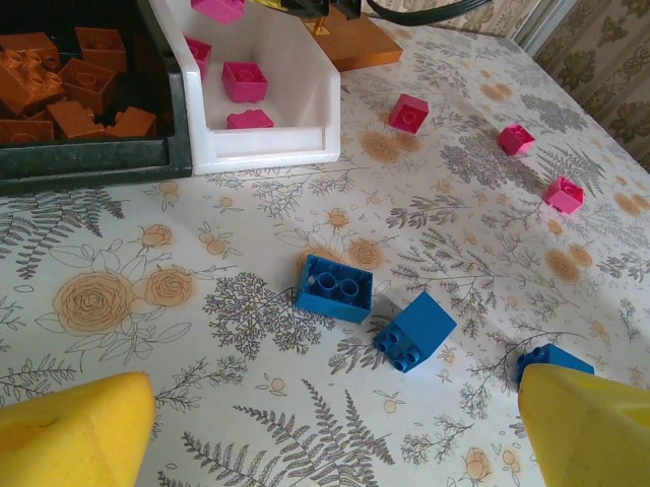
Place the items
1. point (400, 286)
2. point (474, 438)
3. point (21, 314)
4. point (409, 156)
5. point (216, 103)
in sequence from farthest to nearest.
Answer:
point (409, 156)
point (216, 103)
point (400, 286)
point (474, 438)
point (21, 314)

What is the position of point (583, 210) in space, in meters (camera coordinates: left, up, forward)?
(-0.308, 0.041, 0.474)

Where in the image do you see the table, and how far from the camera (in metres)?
(203,304), 0.247 metres

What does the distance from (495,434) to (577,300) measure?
0.182 m

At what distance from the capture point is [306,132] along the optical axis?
0.309 meters

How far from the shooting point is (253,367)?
235mm

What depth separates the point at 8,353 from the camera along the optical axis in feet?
0.650

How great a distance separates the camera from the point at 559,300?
0.363 meters

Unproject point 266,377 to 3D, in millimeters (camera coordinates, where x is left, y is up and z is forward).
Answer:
(37, -80, 234)

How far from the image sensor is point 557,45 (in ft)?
2.452

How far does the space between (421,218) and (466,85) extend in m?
0.307

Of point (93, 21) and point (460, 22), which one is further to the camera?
point (460, 22)

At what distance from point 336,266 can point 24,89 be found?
222mm

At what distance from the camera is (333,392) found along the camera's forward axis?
0.798 ft

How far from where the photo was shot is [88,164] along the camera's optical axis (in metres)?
0.235

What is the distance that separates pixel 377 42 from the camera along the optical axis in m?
0.506

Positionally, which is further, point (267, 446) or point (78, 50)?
point (78, 50)

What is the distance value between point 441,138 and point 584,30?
1.595 ft
